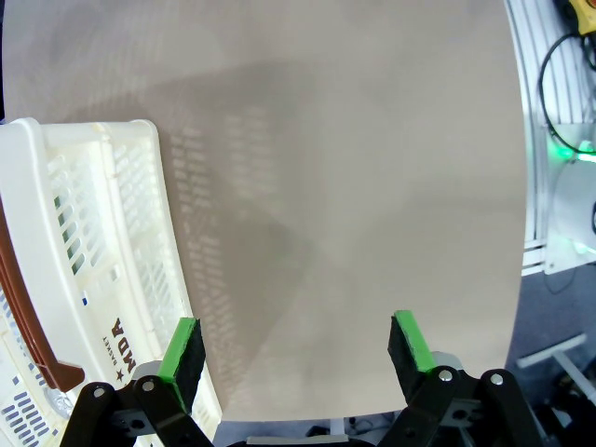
Could you estimate how far the spot at pixel (80, 101) is from the camera, in m?
0.294 m.
Which one is farther, camera-wise: the spot at pixel (411, 409) or the spot at pixel (142, 291)?
The spot at pixel (142, 291).
So is the spot at pixel (242, 30) further from the camera than 0.6 m, would you say?
No.
Seen from the camera, which is farther off, the spot at pixel (367, 238) or the spot at pixel (37, 317)?
The spot at pixel (367, 238).
